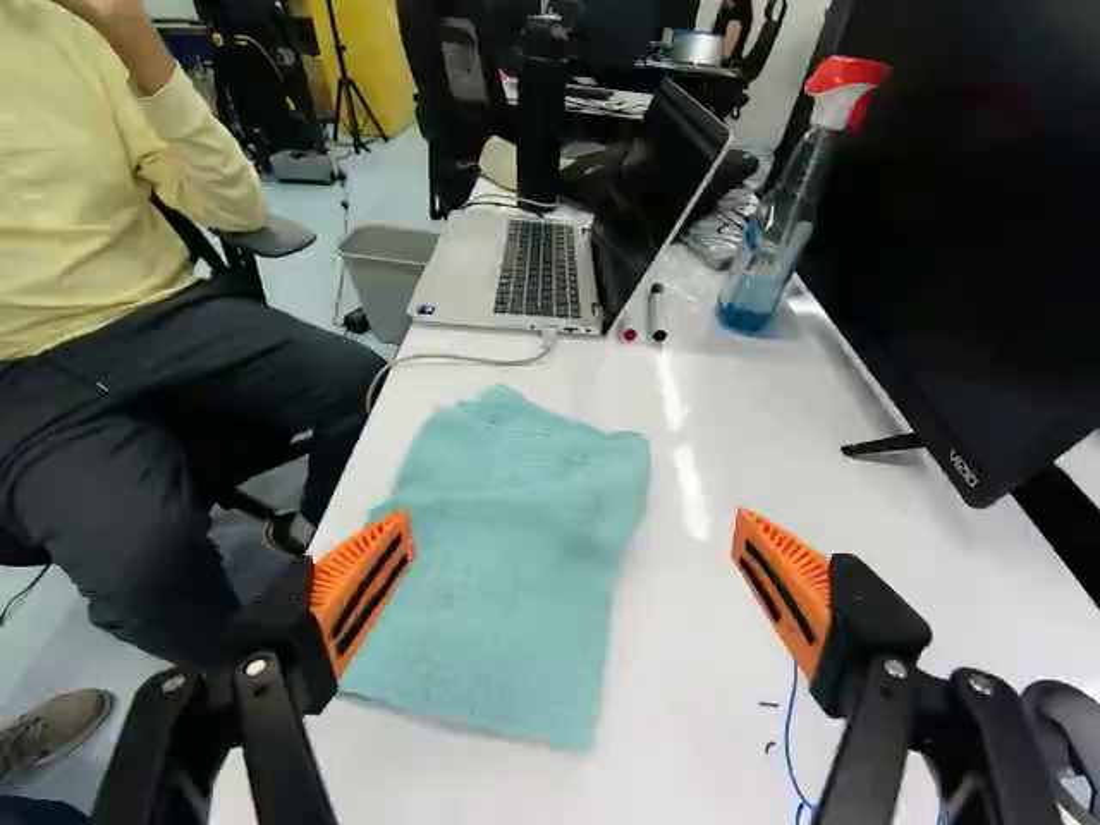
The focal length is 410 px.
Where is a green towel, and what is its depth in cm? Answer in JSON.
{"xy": [499, 550], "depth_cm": 26.2}
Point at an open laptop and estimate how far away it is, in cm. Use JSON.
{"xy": [537, 267], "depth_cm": 55.8}
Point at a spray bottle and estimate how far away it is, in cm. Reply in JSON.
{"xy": [769, 248], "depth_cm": 45.6}
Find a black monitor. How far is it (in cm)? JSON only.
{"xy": [978, 243], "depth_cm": 31.2}
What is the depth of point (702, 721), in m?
0.233
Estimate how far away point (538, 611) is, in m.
0.249
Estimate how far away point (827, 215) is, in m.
0.478
